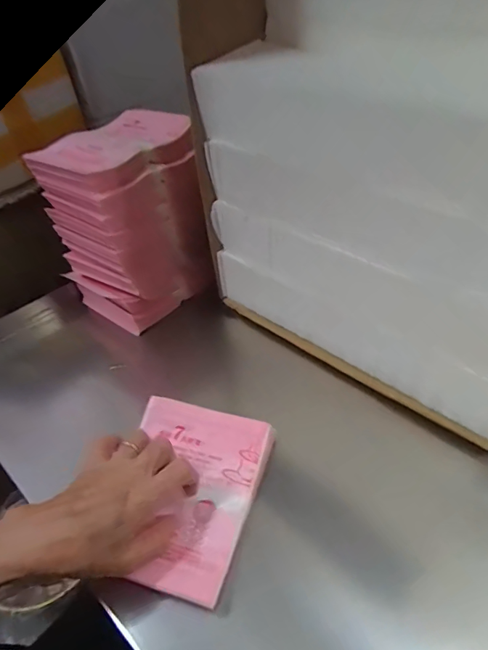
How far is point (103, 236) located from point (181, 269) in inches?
4.99

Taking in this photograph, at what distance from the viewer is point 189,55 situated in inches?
17.80

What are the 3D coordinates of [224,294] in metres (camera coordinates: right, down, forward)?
(-0.026, -0.039, 0.589)

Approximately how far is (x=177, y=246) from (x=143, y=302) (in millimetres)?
84

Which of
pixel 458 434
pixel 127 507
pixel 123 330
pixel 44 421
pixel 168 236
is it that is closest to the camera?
pixel 127 507

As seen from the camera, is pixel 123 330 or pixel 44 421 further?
pixel 44 421

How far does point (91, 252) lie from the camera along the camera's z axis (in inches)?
20.82

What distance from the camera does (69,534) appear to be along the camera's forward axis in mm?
305

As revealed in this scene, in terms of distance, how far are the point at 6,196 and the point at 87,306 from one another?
245 millimetres

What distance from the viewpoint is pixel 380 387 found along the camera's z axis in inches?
18.91

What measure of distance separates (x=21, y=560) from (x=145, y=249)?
335 millimetres

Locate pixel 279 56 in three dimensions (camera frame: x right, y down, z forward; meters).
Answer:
(0.037, -0.286, 0.478)

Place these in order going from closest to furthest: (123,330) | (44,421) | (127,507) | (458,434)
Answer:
(127,507), (458,434), (123,330), (44,421)

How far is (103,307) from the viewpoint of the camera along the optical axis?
1.937 feet

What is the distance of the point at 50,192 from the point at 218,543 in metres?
0.419

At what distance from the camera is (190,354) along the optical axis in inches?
25.93

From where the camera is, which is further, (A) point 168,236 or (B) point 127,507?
(A) point 168,236

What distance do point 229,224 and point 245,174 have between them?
2.51 inches

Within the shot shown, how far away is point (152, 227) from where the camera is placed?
1.695 feet

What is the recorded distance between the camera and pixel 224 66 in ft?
1.406

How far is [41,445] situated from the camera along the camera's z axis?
1.096 m

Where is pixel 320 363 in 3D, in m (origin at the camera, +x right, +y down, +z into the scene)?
(0.091, 0.045, 0.534)

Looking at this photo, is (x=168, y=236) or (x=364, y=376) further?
(x=168, y=236)
